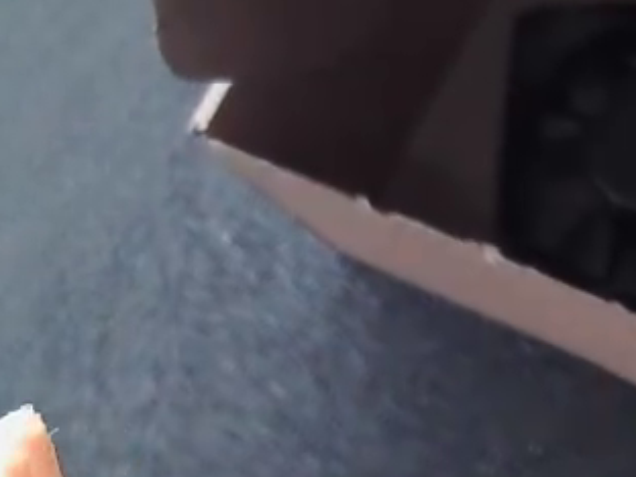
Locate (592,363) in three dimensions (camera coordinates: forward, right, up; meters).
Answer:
(0.321, 0.080, -0.037)

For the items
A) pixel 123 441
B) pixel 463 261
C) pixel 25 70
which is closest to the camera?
pixel 463 261

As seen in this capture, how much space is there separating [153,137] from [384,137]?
11.0cm

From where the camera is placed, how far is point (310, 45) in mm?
329

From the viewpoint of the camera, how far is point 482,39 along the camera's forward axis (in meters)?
0.382

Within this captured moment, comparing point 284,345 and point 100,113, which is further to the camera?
point 100,113

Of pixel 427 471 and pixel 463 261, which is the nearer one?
pixel 463 261

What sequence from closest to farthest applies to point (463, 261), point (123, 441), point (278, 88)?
point (463, 261)
point (278, 88)
point (123, 441)

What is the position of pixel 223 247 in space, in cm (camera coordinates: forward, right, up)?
(39.8, -3.4, -0.3)

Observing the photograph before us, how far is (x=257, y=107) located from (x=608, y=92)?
0.337 ft

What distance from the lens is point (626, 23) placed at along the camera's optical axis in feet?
1.078

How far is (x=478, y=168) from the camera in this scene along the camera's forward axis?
1.190 ft

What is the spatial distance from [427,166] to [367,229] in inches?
2.95

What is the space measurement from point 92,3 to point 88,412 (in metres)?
0.193

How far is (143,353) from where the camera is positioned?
1.302 feet

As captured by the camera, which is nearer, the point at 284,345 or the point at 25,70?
the point at 284,345

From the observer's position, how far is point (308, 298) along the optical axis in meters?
0.374

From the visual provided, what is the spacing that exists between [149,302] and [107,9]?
151 mm

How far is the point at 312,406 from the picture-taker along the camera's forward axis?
0.358m

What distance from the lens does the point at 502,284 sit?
274mm

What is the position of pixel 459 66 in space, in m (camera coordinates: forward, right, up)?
(0.382, 0.048, 0.059)

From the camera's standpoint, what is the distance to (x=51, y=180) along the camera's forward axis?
45.4 cm

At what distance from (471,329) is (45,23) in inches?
10.59
